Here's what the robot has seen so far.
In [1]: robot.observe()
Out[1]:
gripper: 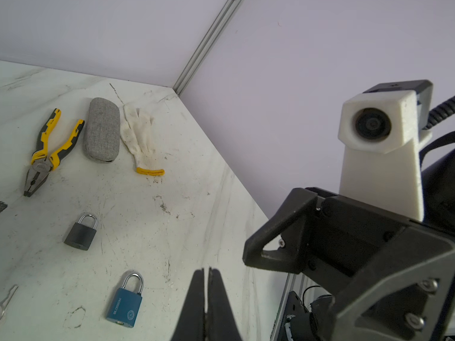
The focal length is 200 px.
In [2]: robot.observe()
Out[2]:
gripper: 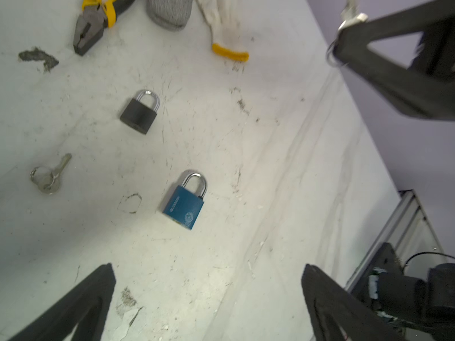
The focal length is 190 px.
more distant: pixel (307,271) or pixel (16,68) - Pixel (16,68)
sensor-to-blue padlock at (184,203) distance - 214 mm
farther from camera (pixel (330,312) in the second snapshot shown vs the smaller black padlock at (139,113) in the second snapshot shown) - The smaller black padlock at (139,113) in the second snapshot shown
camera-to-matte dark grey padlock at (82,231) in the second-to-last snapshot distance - 273 mm
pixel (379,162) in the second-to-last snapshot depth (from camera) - 144 mm
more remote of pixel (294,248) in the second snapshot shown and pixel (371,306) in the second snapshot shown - Pixel (371,306) in the second snapshot shown
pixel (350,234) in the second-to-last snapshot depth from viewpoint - 155 mm
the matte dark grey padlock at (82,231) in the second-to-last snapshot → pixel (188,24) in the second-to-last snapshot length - 617 mm
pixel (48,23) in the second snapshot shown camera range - 191 mm
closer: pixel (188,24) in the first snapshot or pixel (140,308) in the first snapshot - Pixel (140,308) in the first snapshot
